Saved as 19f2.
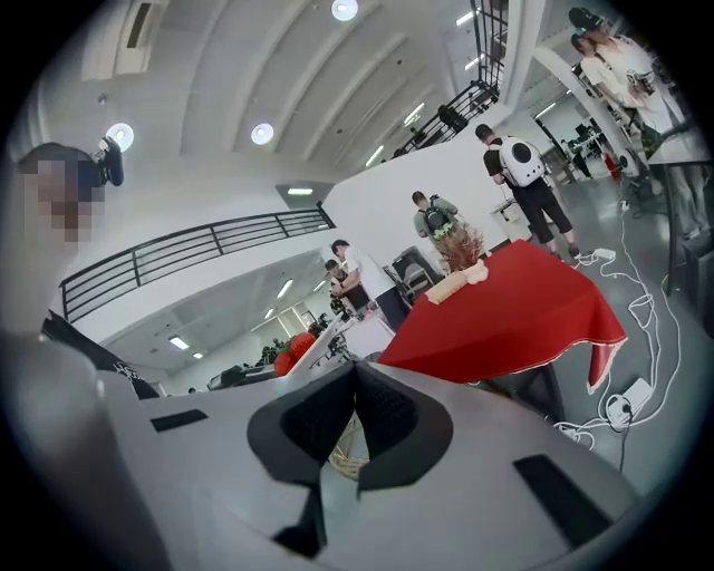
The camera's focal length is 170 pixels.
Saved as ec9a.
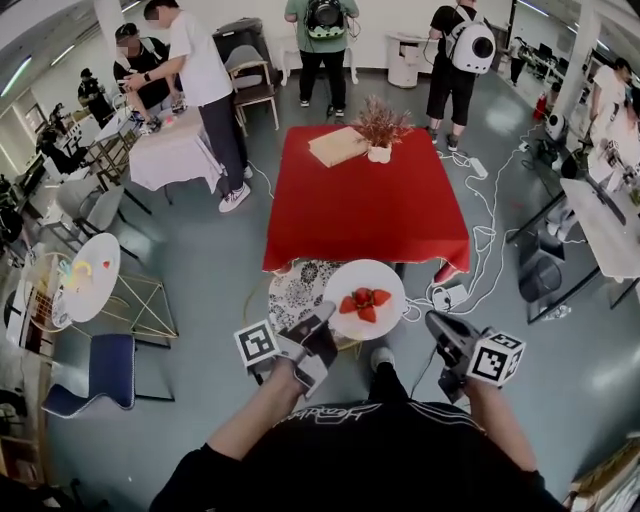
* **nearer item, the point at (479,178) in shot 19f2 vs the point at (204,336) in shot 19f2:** the point at (479,178) in shot 19f2
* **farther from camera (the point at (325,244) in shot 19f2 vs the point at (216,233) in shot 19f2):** the point at (325,244) in shot 19f2
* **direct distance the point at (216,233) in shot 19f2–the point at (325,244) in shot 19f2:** 2.4 m
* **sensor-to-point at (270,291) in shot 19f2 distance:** 4.3 m
